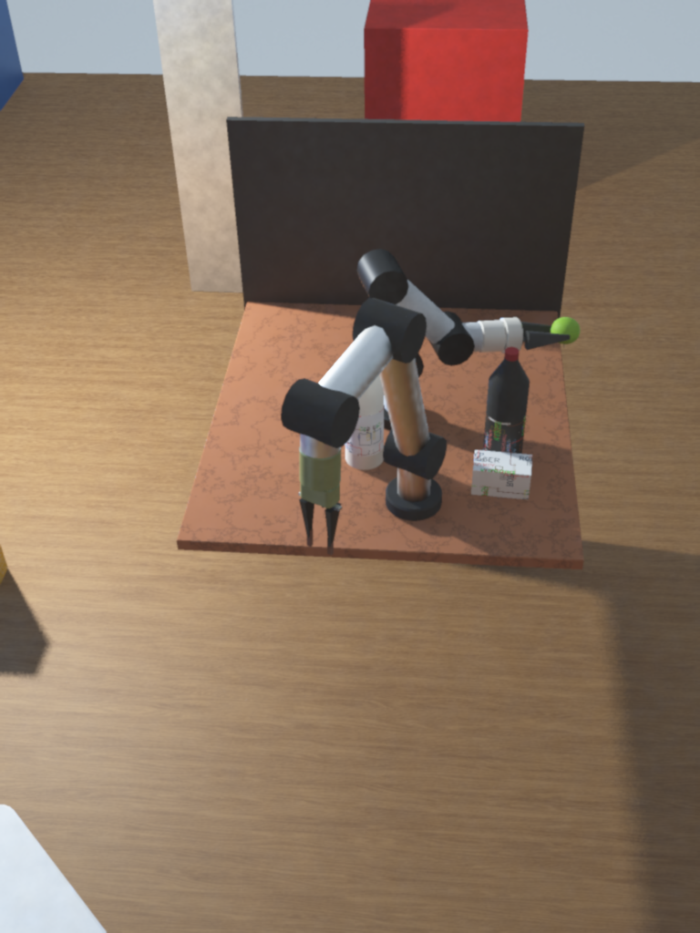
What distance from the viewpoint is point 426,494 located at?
2309 mm

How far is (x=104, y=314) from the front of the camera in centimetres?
456.6

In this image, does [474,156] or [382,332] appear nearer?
[382,332]

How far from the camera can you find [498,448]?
93.47 inches

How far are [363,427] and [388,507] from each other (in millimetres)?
187

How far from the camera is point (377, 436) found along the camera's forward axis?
2.400 meters

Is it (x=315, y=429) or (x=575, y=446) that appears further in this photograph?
(x=575, y=446)

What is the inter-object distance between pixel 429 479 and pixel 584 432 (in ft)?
5.897

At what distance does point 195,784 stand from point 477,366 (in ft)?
4.314

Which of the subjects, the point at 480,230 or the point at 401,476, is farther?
the point at 480,230

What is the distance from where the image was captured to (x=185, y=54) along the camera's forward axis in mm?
4015

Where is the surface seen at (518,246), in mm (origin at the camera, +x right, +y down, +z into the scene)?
(441, -577, 2816)

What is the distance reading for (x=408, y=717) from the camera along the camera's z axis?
9.755 ft

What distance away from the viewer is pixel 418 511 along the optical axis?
2.294 m

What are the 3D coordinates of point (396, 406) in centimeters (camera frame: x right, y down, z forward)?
(8.9, -11.6, 208.8)

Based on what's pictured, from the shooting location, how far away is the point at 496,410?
231.3cm

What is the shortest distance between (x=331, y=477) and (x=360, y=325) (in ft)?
0.921

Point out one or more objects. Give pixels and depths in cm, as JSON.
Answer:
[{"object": "bottle", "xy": [507, 405], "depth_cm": 229.3}]
